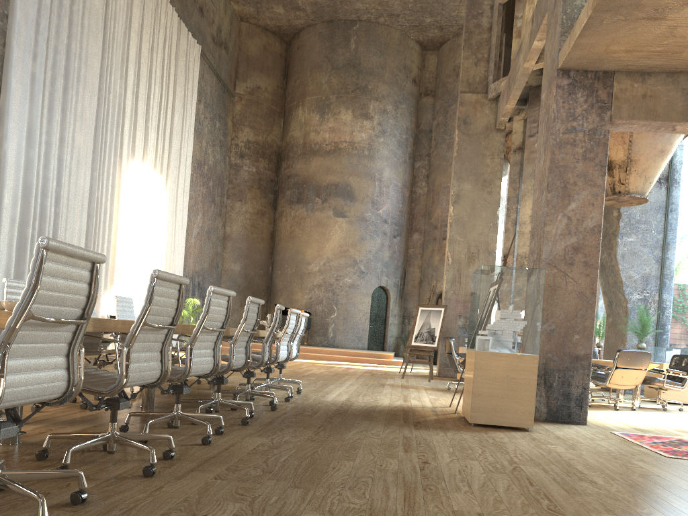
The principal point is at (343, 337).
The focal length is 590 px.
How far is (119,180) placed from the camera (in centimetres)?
1279

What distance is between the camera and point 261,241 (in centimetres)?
2166

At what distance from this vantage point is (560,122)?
645cm

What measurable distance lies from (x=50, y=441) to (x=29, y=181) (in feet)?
27.2

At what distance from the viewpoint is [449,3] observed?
18770 mm

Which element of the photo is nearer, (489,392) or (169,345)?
(169,345)

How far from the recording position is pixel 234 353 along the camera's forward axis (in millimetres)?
4619

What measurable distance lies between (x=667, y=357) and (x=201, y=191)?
21.4 meters

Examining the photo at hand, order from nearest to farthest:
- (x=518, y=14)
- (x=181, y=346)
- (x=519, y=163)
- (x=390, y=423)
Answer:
1. (x=390, y=423)
2. (x=518, y=14)
3. (x=519, y=163)
4. (x=181, y=346)

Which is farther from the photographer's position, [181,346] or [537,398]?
[181,346]

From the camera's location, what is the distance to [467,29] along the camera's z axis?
13.5 metres

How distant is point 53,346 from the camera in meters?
2.26

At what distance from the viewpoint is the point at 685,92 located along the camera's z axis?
6315 millimetres

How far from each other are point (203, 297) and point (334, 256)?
15.1 ft

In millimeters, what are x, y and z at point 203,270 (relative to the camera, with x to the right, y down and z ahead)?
(-4519, -2165, 18958)

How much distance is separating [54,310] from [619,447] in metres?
4.56

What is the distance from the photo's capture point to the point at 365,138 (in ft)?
66.4

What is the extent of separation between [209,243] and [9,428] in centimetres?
1777

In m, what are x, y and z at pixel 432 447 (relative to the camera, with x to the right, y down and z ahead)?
(0.65, 0.81, 4.35)

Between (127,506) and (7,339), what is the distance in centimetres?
87

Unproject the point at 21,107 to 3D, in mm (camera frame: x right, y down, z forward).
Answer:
(-5179, -3708, 9491)

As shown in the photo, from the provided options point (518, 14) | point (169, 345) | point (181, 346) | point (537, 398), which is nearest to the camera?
point (169, 345)

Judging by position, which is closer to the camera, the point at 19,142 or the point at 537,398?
the point at 537,398
